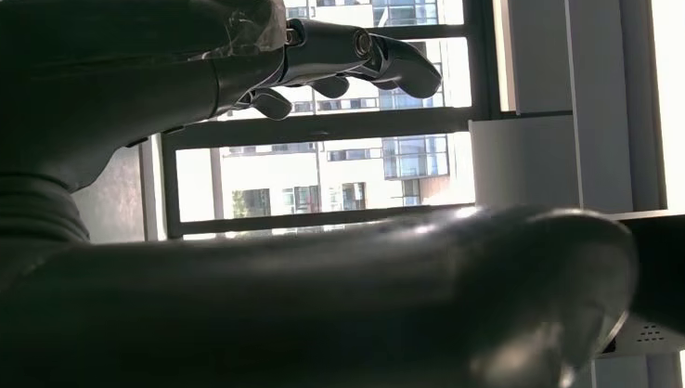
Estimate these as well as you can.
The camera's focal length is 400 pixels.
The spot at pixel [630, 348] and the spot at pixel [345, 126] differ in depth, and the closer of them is the spot at pixel [630, 348].
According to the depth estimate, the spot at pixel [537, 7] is 1.92 m from the camera.
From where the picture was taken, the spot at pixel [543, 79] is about 1.93 m away.
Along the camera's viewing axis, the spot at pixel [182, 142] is 2.02 m out.
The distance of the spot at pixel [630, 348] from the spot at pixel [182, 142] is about 2.02 m.
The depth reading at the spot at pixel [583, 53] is 1.84 m.
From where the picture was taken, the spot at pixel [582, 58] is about 1.84 m away.
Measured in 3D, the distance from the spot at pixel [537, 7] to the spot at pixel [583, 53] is 0.31 m.
